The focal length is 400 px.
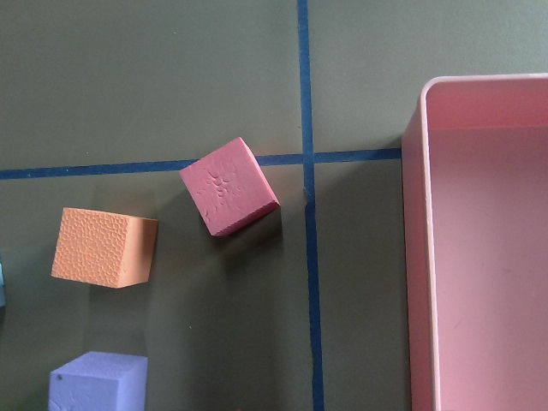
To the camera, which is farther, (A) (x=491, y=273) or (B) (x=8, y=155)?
(B) (x=8, y=155)

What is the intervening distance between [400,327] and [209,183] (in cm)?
21.6

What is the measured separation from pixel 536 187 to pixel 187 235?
1.073ft

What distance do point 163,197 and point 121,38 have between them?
0.568 feet

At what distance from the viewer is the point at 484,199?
0.36 metres

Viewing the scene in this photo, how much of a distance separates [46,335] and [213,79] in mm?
307

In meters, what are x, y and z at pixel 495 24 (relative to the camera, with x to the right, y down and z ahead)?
(0.209, -0.171, 0.375)

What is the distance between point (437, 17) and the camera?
1.249ft

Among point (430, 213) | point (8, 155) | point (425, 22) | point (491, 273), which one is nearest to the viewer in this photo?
point (430, 213)

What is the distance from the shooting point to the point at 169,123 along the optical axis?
15.73 inches

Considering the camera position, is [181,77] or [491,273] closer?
[491,273]

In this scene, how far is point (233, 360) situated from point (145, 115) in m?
0.26

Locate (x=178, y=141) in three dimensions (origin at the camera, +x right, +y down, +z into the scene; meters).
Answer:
(-0.097, -0.063, 0.397)

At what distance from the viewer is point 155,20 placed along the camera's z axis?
409mm

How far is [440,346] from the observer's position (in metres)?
0.35

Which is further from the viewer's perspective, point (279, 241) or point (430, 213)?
point (279, 241)

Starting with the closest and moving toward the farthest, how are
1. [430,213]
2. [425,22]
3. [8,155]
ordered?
[430,213]
[425,22]
[8,155]

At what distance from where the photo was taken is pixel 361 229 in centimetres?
37.2

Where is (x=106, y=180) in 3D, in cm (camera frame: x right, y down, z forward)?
(-17.1, -2.4, 40.1)

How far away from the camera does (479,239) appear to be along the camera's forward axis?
1.179ft

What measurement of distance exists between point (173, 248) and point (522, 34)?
1.284 ft

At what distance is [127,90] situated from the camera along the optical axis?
407 millimetres

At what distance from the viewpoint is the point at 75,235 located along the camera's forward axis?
33.6cm
